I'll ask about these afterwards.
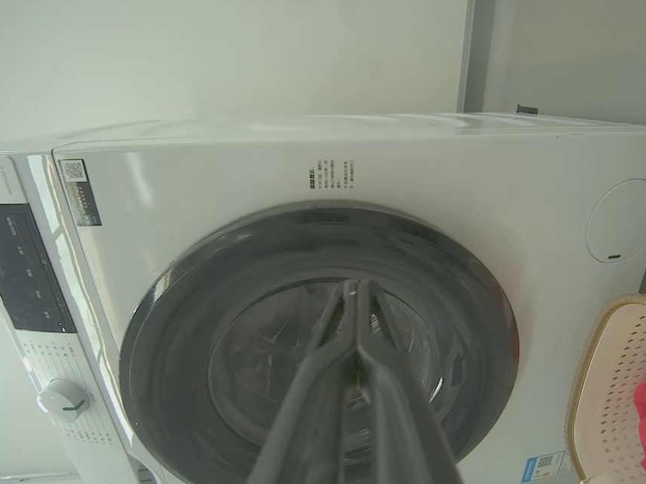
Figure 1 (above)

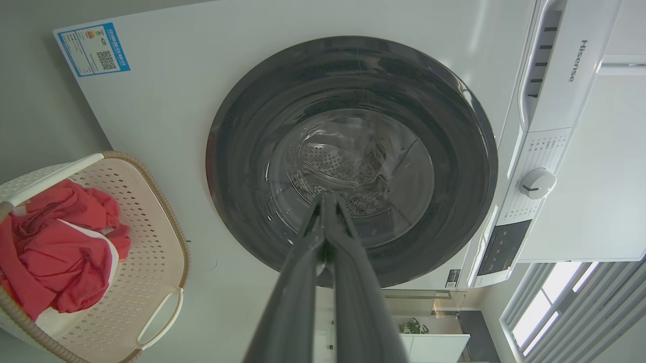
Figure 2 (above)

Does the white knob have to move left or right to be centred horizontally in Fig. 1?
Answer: Right
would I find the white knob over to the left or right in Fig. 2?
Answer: Right
